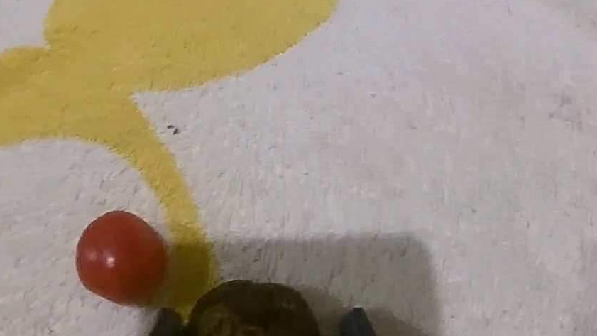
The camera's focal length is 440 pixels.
grip width for the small red tomato @ column 119, row 256: 28 millimetres
